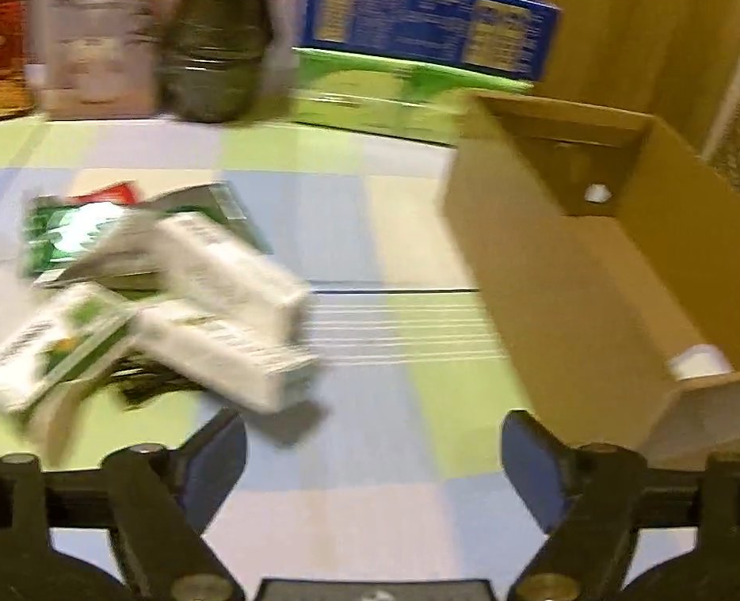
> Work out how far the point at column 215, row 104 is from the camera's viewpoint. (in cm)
60.3
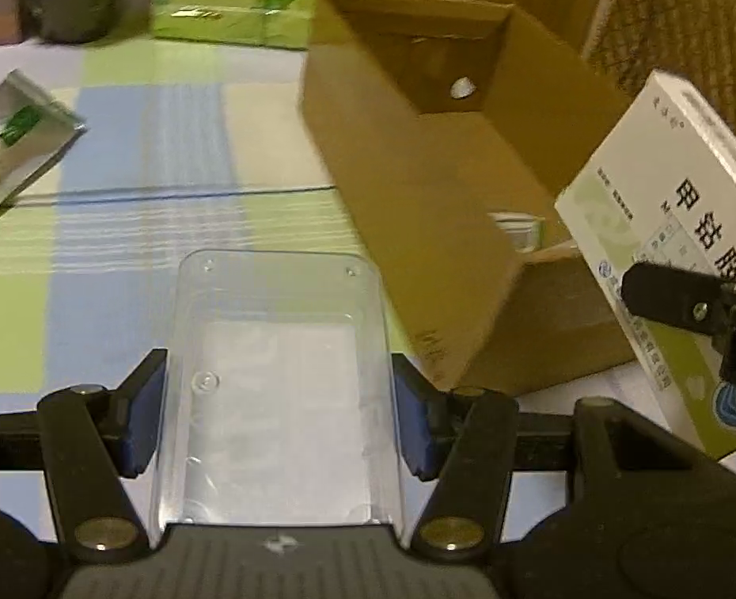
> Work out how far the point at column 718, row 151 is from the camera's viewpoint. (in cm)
16.4
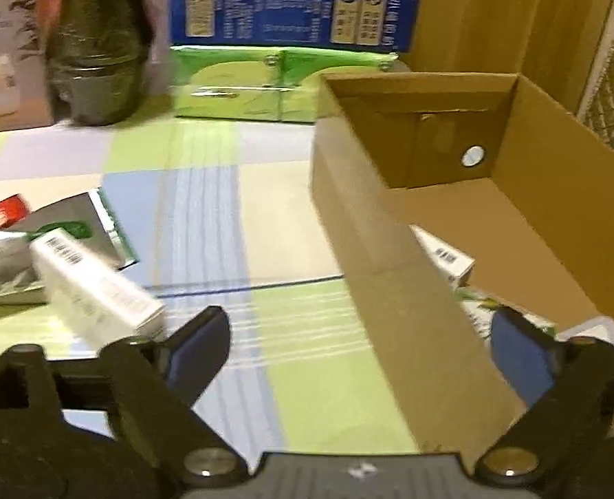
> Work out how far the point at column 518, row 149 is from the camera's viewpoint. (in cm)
48.5
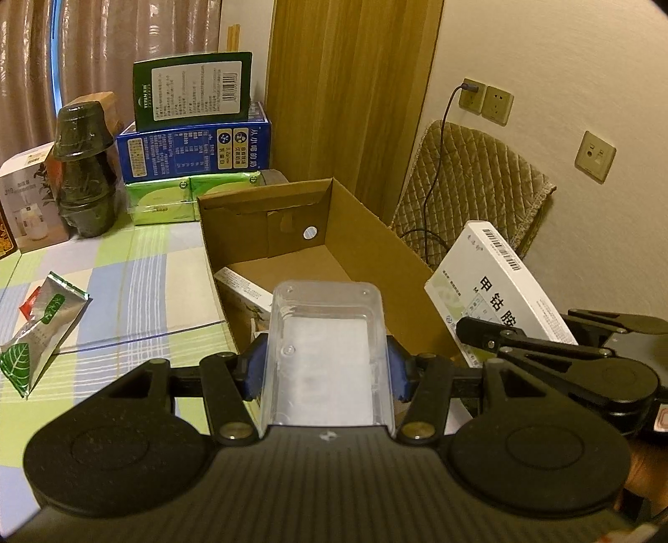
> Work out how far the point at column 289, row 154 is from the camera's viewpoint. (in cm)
77.3
